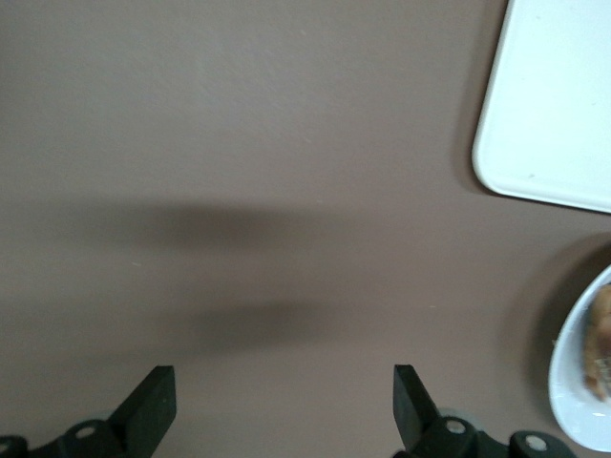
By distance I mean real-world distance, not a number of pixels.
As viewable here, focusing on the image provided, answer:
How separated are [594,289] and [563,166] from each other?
0.110 metres

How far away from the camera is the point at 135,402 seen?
12.1cm

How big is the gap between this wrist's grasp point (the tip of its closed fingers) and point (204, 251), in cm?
12.0

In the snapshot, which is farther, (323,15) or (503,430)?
(503,430)

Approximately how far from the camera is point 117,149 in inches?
9.03

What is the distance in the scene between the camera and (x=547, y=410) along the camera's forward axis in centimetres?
36.8

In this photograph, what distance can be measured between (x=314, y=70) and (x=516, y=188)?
0.618 ft

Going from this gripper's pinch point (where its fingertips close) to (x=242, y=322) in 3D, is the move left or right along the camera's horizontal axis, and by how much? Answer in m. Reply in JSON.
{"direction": "left", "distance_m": 0.038}

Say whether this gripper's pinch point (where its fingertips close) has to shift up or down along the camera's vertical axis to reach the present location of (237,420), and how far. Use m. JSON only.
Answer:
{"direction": "down", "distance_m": 0.085}

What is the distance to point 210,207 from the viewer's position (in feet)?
0.819

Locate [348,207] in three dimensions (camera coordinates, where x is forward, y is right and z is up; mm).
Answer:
(272, 30, 19)

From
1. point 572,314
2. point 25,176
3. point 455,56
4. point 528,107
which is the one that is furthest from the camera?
point 572,314

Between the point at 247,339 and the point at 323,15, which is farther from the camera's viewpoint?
the point at 247,339

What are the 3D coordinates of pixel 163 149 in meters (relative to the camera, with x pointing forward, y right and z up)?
(0.235, -0.092, 0.054)

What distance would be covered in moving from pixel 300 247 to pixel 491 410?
254mm

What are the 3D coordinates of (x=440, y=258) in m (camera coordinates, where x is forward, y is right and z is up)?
(0.300, 0.107, -0.020)

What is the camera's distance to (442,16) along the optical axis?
0.845ft

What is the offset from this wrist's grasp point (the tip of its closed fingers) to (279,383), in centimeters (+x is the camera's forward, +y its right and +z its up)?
(12.7, -1.3, -5.6)

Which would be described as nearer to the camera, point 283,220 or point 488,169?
point 283,220

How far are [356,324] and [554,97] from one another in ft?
0.781

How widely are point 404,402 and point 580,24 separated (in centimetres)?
31.8

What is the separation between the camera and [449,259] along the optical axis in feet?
0.991

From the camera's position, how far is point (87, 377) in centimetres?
25.5

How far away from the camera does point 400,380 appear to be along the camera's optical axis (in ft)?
0.443

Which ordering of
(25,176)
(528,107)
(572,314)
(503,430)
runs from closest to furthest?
(25,176) → (528,107) → (572,314) → (503,430)

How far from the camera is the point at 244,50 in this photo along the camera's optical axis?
9.19 inches

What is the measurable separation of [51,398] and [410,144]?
0.310 meters
